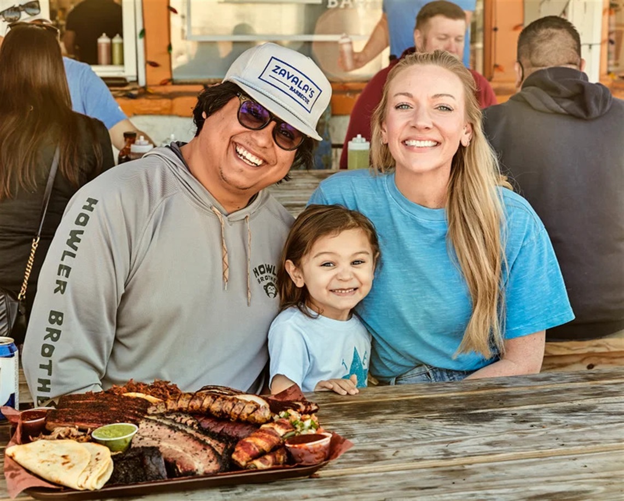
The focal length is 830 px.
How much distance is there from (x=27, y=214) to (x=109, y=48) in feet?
13.0

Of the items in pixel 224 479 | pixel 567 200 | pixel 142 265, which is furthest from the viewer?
pixel 567 200

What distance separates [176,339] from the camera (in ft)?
7.67

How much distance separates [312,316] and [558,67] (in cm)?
185

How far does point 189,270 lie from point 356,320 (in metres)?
0.66

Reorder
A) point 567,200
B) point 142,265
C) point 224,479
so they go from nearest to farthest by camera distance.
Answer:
point 224,479
point 142,265
point 567,200

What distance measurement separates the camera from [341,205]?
277cm

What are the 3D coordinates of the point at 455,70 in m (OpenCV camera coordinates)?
(0.47, -0.58, 2.70)

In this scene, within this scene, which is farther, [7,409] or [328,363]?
[328,363]

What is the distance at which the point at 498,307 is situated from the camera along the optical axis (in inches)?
103

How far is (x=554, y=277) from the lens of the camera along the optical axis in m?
2.61

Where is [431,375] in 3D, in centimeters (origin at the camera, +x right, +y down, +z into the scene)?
(38, 40, 269)

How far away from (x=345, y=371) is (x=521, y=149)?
1.49 meters

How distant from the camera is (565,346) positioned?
356cm

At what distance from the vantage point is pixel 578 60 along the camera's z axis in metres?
4.11

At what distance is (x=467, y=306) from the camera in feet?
8.52

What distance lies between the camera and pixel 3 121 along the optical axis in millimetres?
3576

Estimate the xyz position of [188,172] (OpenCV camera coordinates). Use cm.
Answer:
(-36, -23, 241)

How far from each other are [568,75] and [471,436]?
2.29 metres

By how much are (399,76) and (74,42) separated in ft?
16.8

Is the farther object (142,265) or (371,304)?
(371,304)

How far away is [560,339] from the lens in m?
3.59
